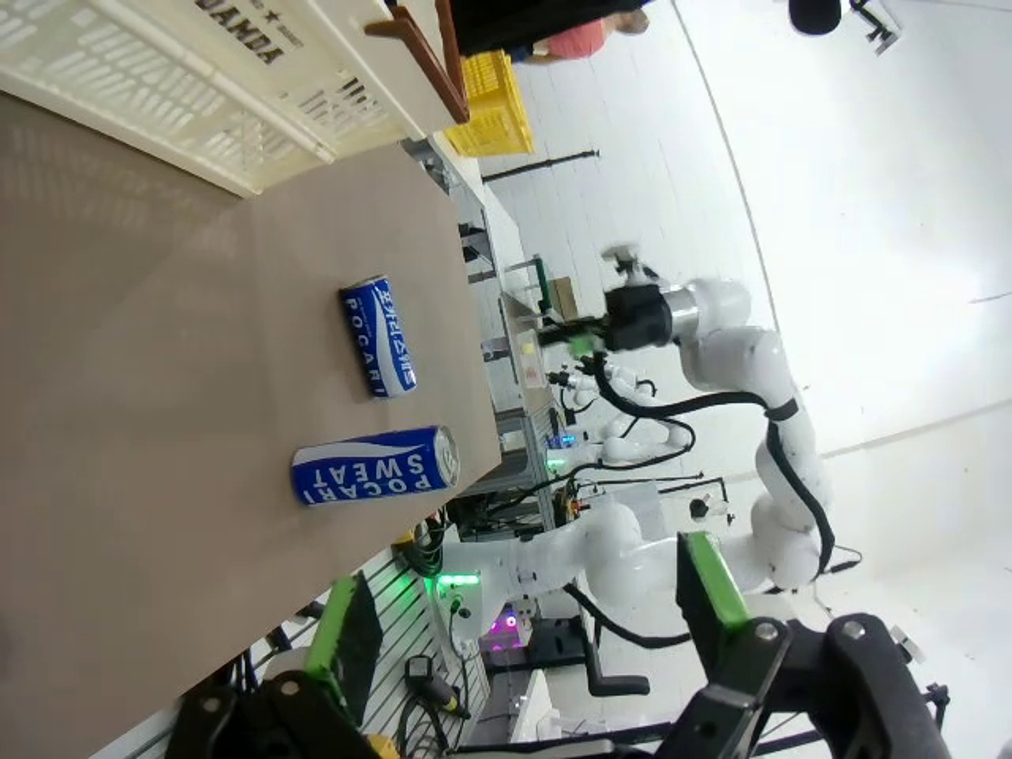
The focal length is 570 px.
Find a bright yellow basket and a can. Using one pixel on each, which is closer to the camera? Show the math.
Bright yellow basket: at (497, 130), depth ≈ 130.7 cm
Can: at (402, 462), depth ≈ 43.0 cm
Comparison: 43.0 < 130.7
Closer: can
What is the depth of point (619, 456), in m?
2.887
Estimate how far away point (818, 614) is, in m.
3.838
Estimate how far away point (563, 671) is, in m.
3.915
